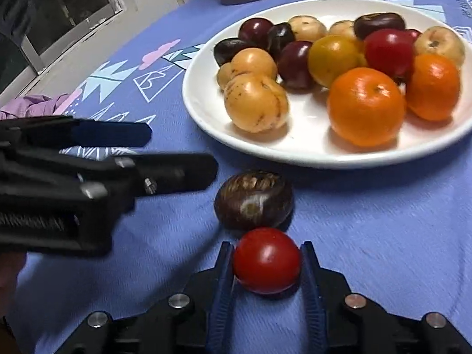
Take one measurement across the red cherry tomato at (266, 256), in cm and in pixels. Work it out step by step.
True size ≈ 2.9 cm
Edge pixels: (266, 227), (266, 294)
Size in pixels = 294 - 227 = 67 px
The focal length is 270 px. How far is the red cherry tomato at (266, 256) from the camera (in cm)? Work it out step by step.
Distance from the camera = focal length · true size / size in pixels = 270 · 2.9 / 67 = 11.7 cm
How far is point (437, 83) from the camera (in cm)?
13.1
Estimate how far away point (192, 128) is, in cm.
22.5
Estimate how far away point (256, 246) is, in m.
0.110
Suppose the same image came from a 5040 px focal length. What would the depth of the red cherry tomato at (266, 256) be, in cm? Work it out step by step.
Distance from the camera = focal length · true size / size in pixels = 5040 · 2.9 / 67 = 218.1 cm
